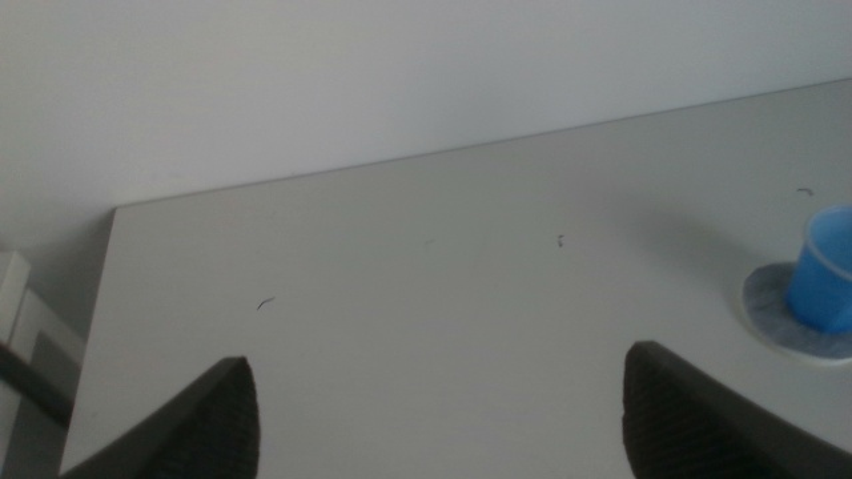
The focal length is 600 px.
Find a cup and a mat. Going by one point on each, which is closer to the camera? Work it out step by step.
Cup: pixel (830, 282), depth ≈ 40.6 cm
Mat: pixel (770, 302), depth ≈ 46.5 cm
Depths: 40.6 < 46.5
Closer to the camera: cup
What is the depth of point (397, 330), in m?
0.480
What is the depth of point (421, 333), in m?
0.478
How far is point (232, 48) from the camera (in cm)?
49.7
